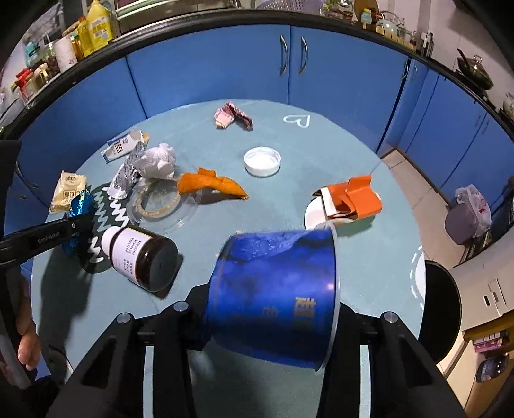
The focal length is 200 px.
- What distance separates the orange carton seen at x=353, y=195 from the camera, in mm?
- About 155 mm
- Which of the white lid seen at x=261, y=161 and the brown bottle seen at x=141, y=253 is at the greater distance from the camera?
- The white lid
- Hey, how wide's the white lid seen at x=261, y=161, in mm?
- About 41 mm
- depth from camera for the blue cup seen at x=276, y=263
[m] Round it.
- About 0.08 m
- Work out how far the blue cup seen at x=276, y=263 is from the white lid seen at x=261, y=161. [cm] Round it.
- About 16 cm
